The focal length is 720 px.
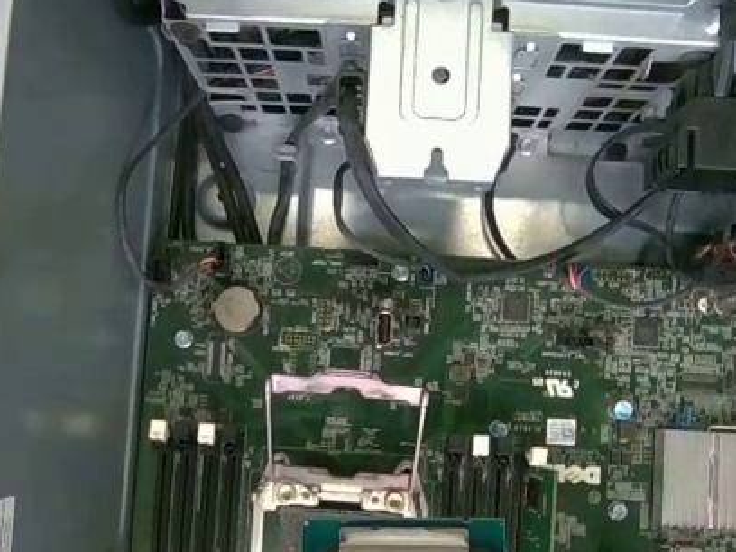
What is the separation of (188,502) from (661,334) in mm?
219

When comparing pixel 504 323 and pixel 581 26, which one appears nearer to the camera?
pixel 581 26

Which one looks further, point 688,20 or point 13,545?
point 688,20

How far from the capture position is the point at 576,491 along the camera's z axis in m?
0.303

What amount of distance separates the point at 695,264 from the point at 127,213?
0.794 feet

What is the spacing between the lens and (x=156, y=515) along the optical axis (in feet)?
0.984

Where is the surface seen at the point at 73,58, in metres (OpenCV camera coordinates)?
(-0.094, -0.069, 0.234)

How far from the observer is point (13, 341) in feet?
0.655

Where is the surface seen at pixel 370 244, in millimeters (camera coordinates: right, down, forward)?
(1, -14, 334)

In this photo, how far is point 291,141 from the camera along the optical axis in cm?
34.2

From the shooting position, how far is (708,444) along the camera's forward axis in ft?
0.977

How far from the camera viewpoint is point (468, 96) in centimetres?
24.7

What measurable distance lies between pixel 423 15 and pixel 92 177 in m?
0.128

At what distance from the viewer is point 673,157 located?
0.254 m

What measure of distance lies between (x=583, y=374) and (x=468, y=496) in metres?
0.074

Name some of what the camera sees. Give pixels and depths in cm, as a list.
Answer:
- cpu cover [343,388]: 31.2 cm
- finned heatsink [708,478]: 29.3 cm
- metal drive cage [442,64]: 24.8 cm

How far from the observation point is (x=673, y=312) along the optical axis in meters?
0.315

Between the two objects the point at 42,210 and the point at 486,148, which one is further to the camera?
the point at 486,148
